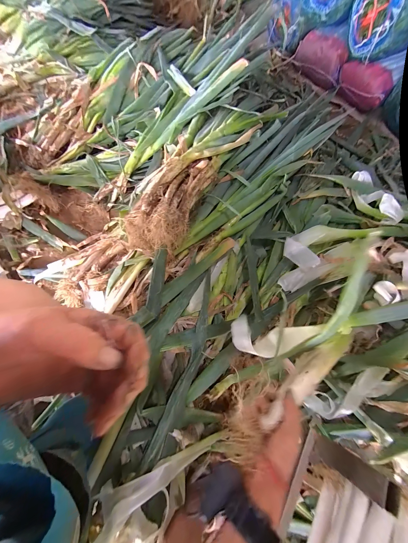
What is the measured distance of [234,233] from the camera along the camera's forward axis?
2.014 ft

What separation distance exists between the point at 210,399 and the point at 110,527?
0.310 m

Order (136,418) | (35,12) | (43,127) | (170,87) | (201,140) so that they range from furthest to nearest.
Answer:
(35,12)
(43,127)
(170,87)
(201,140)
(136,418)

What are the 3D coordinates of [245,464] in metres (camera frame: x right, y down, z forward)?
(0.059, 0.275, 0.294)

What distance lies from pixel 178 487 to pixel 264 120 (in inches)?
41.84

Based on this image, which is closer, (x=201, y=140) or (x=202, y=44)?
(x=201, y=140)

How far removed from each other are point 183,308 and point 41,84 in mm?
1146

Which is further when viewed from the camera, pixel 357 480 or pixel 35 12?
pixel 35 12

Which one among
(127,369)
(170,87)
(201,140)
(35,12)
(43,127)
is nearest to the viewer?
(127,369)

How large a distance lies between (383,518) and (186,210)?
680 mm

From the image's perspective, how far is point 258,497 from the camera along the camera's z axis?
27.9 centimetres

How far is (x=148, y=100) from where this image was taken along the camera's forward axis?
0.770 meters

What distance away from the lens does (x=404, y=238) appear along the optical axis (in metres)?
0.609

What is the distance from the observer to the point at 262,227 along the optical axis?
0.666 meters

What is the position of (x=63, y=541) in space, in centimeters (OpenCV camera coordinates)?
(-13.7, 26.4, 20.1)

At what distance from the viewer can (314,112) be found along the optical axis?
793 mm

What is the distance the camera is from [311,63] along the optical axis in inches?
41.64

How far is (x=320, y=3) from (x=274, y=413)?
5.131 ft

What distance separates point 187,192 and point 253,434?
538 mm

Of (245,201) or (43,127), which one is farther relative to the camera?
(43,127)

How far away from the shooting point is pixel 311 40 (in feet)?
3.412

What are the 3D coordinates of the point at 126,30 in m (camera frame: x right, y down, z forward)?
(-0.397, -1.241, 1.058)

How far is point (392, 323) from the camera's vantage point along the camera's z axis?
529 mm
